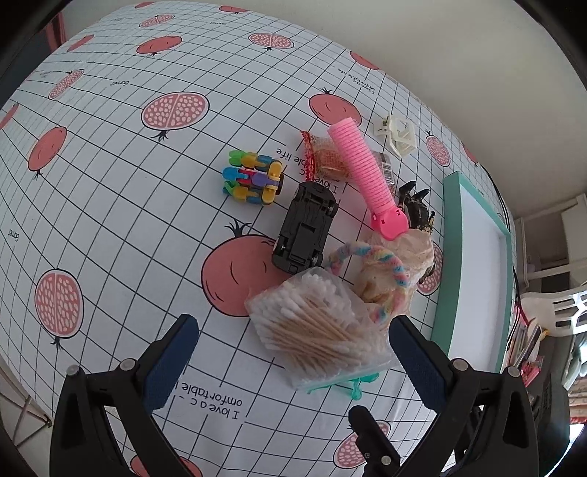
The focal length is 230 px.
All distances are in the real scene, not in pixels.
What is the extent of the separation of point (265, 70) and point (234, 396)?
31.2 cm

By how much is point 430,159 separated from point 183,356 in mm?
332

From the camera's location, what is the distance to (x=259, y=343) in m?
0.14

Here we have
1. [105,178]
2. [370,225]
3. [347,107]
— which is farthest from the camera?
[347,107]

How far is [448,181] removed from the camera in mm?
243

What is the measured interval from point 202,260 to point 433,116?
0.42 m

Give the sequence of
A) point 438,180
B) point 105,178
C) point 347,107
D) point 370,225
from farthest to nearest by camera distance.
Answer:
point 438,180 > point 347,107 > point 370,225 > point 105,178

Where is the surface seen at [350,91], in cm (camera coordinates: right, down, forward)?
(7.3, -20.3, 22.5)

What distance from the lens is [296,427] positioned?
140 millimetres

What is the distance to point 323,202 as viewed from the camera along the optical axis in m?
0.15

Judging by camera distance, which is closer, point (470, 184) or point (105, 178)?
point (105, 178)

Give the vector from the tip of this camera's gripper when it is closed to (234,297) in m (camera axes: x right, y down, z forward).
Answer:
(-0.038, -0.005, 0.015)

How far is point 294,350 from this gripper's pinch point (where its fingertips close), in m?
0.03

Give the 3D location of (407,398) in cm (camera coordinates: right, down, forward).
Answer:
(11.8, 15.1, 17.5)

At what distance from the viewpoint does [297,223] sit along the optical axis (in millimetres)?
146

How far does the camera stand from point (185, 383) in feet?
0.41

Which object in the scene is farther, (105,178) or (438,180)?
(438,180)

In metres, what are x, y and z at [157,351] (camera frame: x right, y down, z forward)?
(-0.049, 0.036, 0.065)

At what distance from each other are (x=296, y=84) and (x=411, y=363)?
0.27 meters

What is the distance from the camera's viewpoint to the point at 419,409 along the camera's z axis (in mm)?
178

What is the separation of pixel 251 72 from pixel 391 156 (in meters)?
0.18

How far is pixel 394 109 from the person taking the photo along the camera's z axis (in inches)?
9.75

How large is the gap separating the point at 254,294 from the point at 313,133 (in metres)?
0.15

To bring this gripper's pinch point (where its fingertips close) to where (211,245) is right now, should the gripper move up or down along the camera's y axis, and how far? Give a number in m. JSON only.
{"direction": "up", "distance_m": 0.039}

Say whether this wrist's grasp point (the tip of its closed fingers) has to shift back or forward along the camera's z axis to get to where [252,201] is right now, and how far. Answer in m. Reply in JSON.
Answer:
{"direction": "forward", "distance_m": 0.028}

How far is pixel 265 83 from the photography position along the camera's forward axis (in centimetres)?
18.8

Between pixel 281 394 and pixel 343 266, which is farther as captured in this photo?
pixel 343 266
